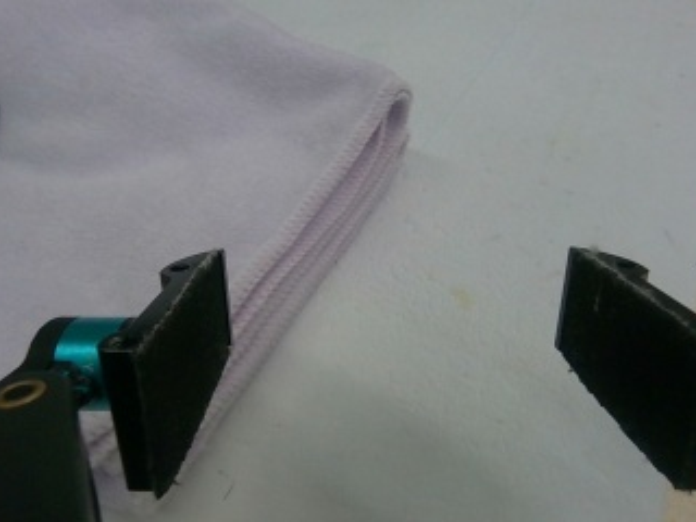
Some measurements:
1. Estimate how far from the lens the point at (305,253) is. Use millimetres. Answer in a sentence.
From the lens, the point at (305,253) is about 181 mm away.
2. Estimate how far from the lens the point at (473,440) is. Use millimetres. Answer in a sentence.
From the lens, the point at (473,440) is about 137 mm away.
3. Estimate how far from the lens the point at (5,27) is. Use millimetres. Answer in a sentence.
From the lens, the point at (5,27) is about 236 mm away.
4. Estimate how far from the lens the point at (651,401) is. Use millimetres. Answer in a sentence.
From the lens, the point at (651,401) is about 75 mm away.
